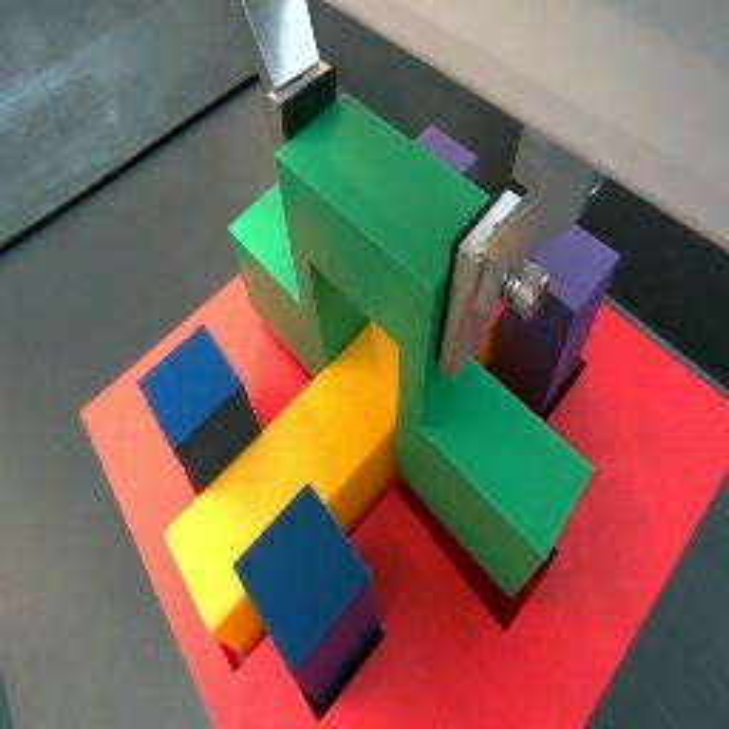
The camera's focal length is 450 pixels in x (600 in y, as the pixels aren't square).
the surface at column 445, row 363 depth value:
13.2 cm
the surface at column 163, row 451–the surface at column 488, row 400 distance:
15.4 cm
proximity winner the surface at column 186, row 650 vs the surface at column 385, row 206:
the surface at column 385, row 206
